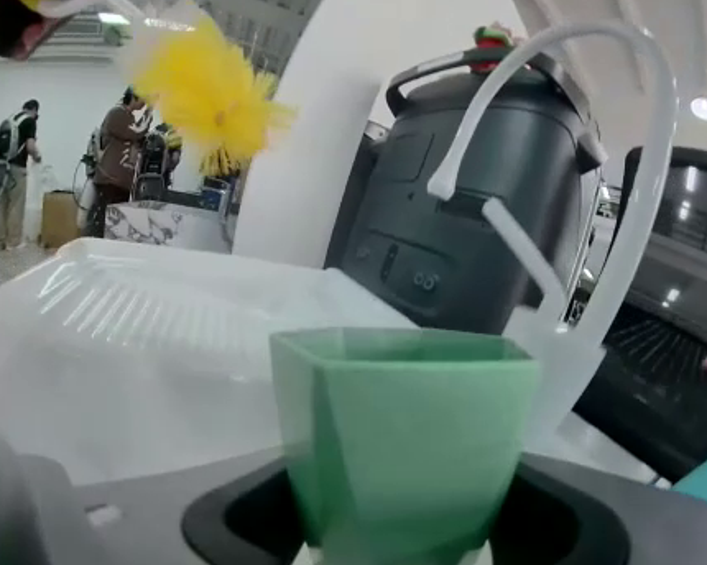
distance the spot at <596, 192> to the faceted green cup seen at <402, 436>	69.8 centimeters
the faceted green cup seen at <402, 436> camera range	5.1 centimeters
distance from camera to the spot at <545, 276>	11.5 centimeters
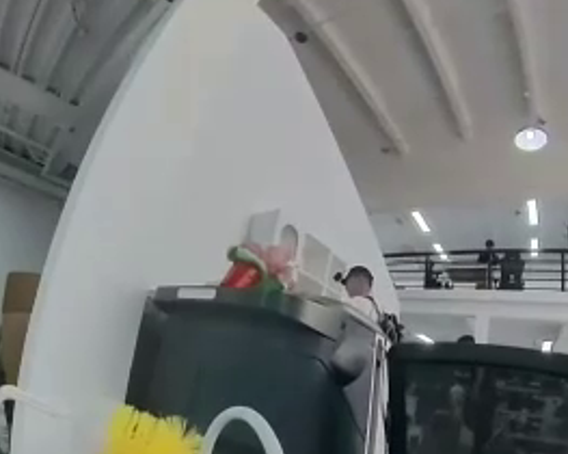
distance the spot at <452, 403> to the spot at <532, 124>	561.0 centimeters
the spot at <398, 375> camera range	60.1 centimeters
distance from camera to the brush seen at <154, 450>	21.9 centimeters
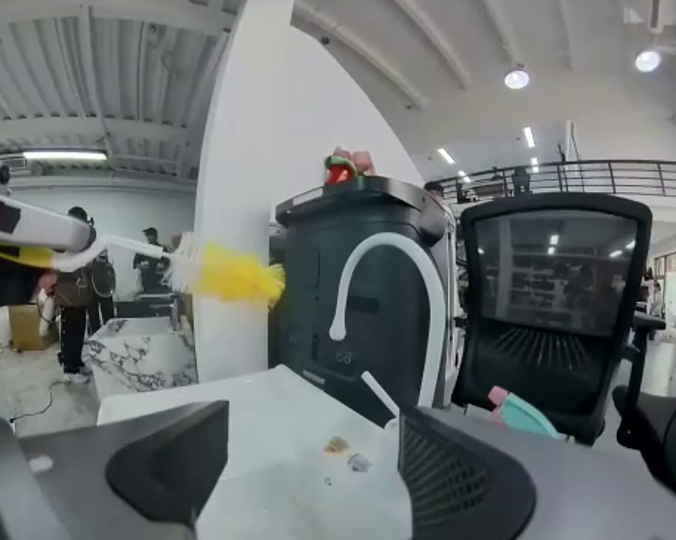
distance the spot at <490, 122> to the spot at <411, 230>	590.2 centimeters
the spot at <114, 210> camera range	248.4 centimeters
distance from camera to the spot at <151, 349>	70.8 centimeters
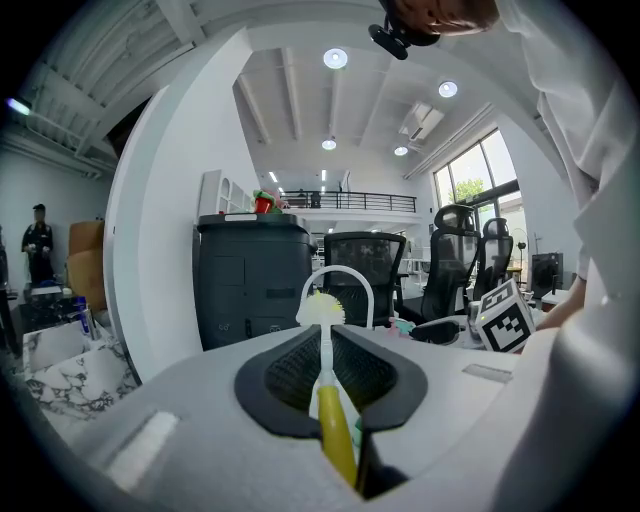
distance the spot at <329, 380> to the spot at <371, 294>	32.8 centimeters
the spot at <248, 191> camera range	247.8 centimeters
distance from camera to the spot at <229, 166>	184.1 centimeters
